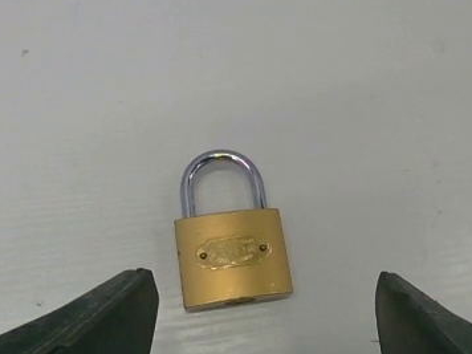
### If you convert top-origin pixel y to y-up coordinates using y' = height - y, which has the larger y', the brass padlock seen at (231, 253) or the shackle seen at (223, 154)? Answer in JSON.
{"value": "the shackle"}

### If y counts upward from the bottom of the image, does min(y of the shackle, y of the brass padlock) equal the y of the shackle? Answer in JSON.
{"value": "no"}

